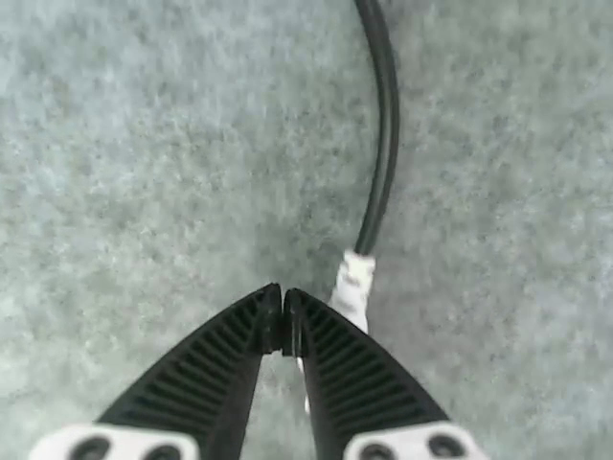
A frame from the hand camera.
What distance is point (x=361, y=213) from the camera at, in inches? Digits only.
4.7
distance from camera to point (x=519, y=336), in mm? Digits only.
132
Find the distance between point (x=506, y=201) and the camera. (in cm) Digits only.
11.8
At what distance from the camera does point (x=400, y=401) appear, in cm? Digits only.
8.5
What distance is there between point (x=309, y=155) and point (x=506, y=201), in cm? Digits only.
5.5
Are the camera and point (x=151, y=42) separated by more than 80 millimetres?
yes
